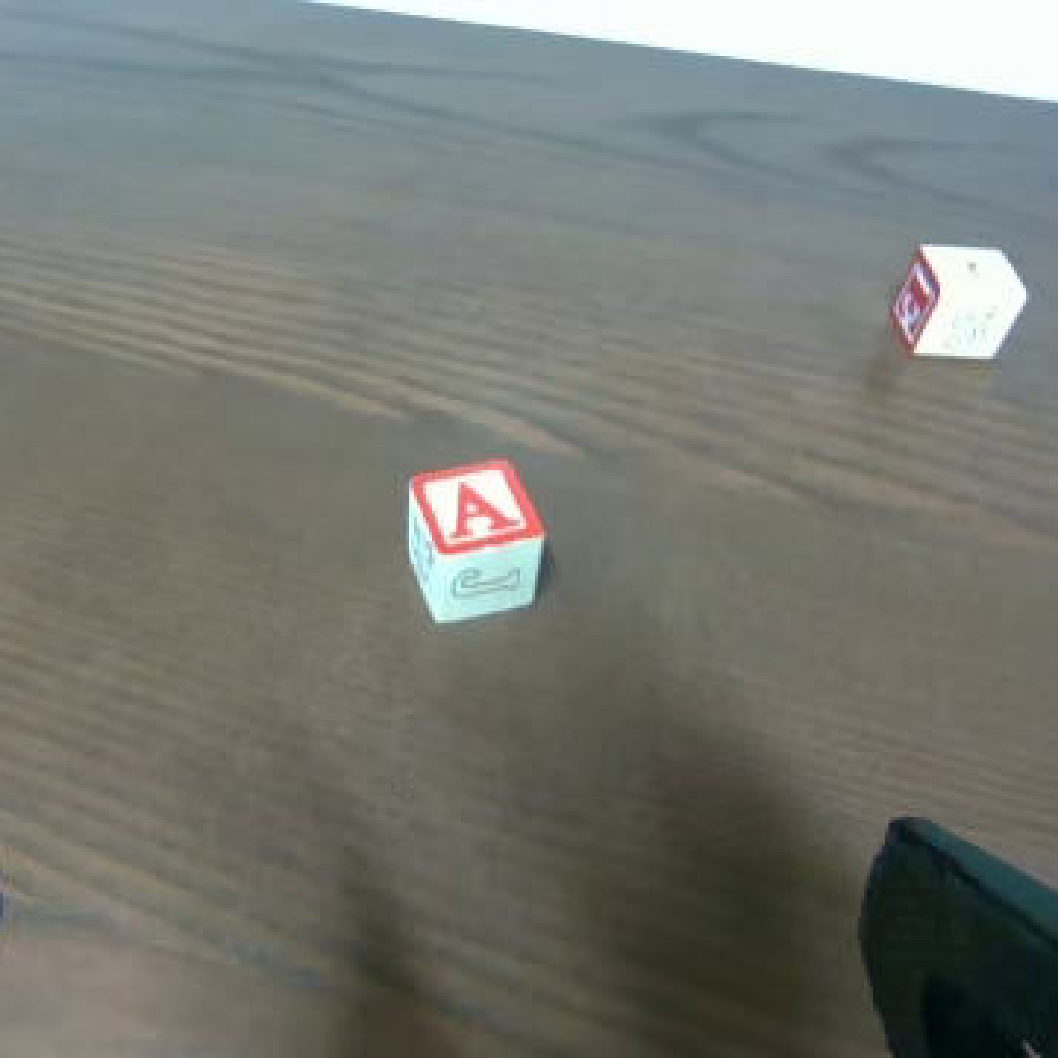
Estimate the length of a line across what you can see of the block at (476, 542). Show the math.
Physical size ~ 4.1 cm
Opposite edges: (462, 469), (491, 613)
Apparent size = sqrt((491 - 462)**2 + (613 - 469)**2) = 147 px
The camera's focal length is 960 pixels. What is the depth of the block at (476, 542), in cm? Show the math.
Distance from the camera = focal length * physical size / apparent size = 960 * 4.1 / 147 = 26.8 cm
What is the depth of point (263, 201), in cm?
41.5
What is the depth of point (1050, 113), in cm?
49.4
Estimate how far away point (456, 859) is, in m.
0.223
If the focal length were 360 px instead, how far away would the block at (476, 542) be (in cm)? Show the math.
Distance from the camera = focal length * physical size / apparent size = 360 * 4.1 / 147 = 10.0 cm
